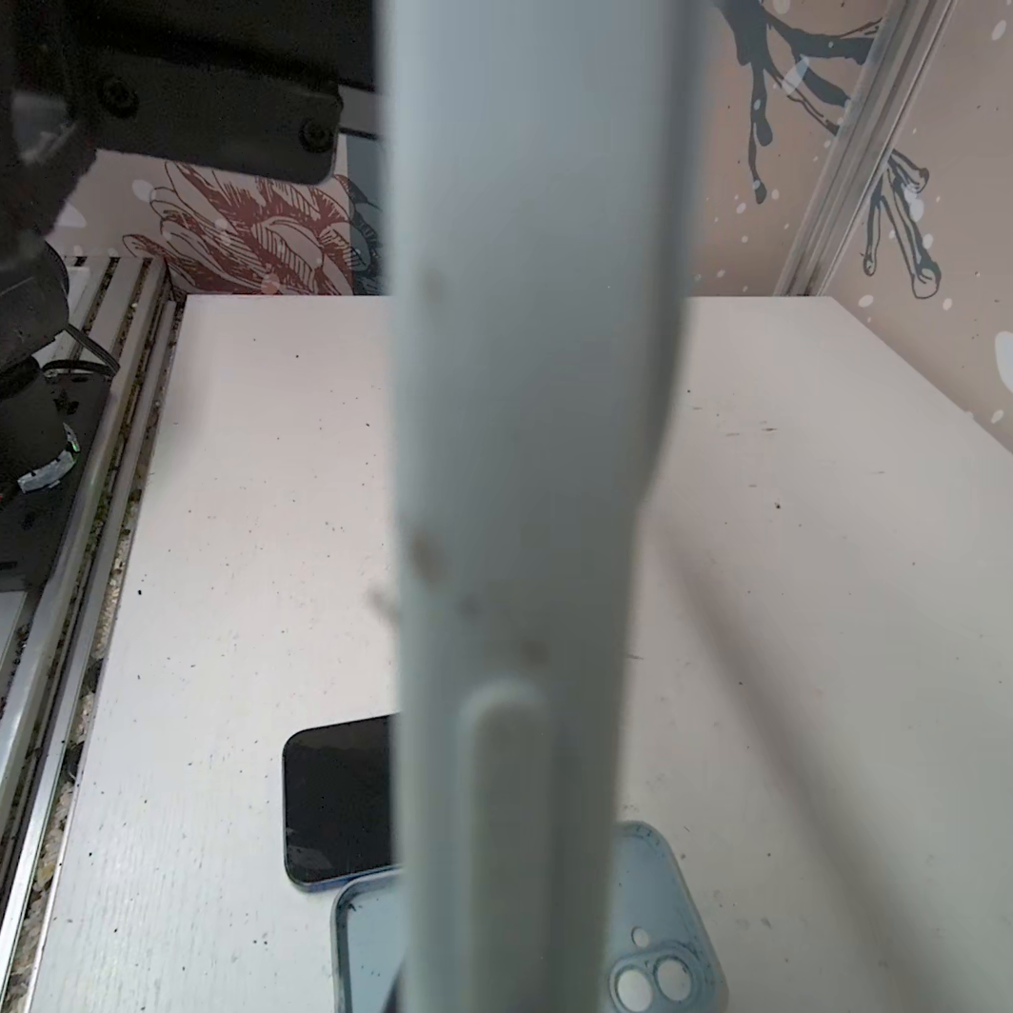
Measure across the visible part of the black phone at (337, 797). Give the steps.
True size ≈ 6.8 cm
Edges: (336, 724), (339, 882)
Size in the image = sqrt((339 - 336)^2 + (882 - 724)^2) = 158 px
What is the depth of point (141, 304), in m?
0.580
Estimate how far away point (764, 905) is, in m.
0.288
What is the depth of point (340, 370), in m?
0.542
